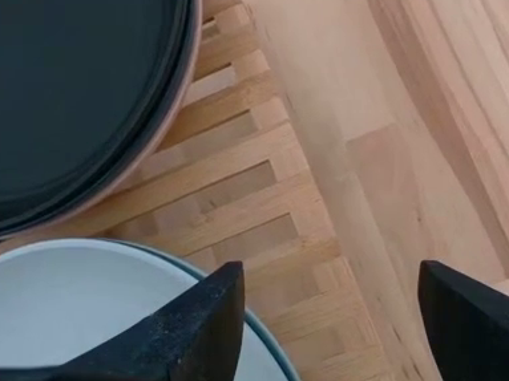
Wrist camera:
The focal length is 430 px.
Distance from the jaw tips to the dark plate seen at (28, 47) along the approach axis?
~4.8 in.

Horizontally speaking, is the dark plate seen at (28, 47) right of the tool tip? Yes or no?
No.

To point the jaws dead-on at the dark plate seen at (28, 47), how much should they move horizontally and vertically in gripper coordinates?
Left by 5.5 in; up by 2.1 in.

